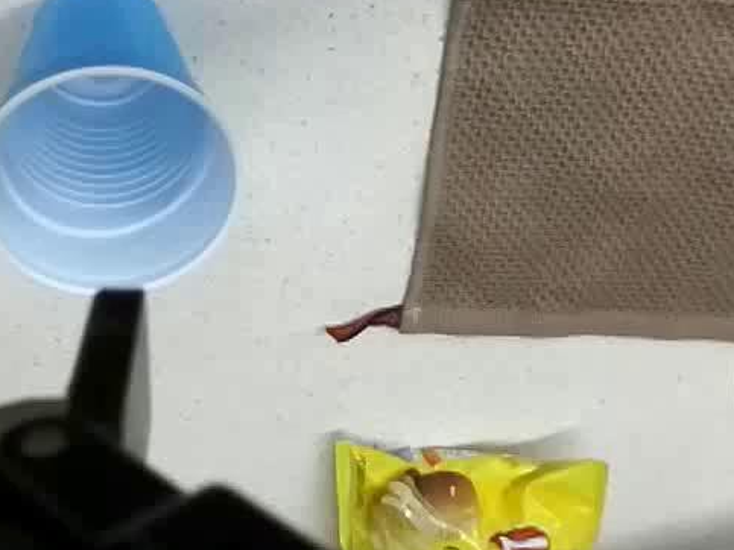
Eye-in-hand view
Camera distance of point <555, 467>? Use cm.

Estimated at 65.0 centimeters.

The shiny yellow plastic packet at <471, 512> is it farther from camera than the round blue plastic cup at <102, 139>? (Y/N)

Y

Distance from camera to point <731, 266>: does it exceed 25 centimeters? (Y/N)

Y

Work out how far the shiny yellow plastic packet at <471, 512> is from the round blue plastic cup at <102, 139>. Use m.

Roughly 0.327 meters in a straight line.

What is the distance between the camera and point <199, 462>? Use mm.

Point <199, 462> sits about 635 millimeters away.

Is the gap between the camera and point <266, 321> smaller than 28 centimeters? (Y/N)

N

